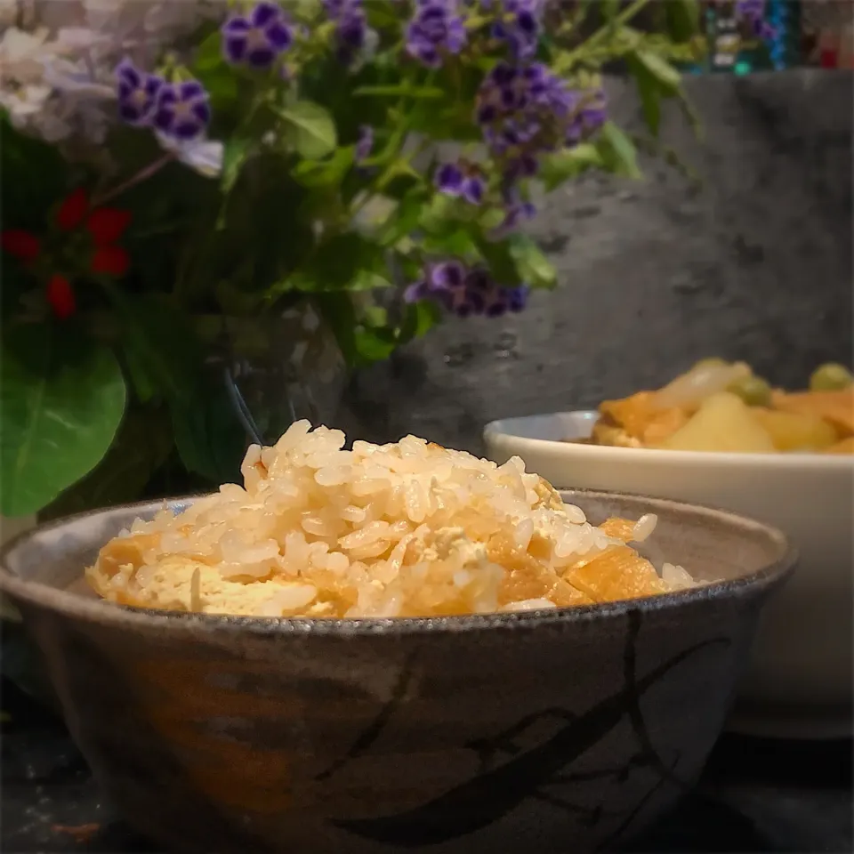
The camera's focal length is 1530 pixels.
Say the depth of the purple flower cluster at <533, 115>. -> 37.2 cm
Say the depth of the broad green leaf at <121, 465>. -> 33.2 cm
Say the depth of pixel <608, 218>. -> 48.4 cm
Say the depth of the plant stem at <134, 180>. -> 33.8 cm
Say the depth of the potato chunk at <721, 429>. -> 34.3 cm
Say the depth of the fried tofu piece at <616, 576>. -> 27.1 cm
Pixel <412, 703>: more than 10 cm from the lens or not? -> yes
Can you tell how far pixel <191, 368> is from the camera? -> 34.3 cm
